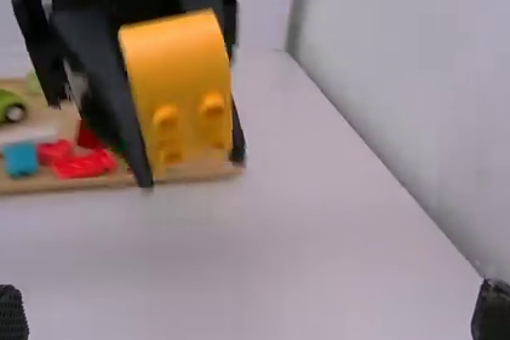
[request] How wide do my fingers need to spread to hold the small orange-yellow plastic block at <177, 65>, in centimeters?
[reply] 3.2 cm.
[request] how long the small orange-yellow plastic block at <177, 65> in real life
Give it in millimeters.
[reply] 52 mm.
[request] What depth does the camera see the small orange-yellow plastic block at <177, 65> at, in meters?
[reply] 0.152 m.
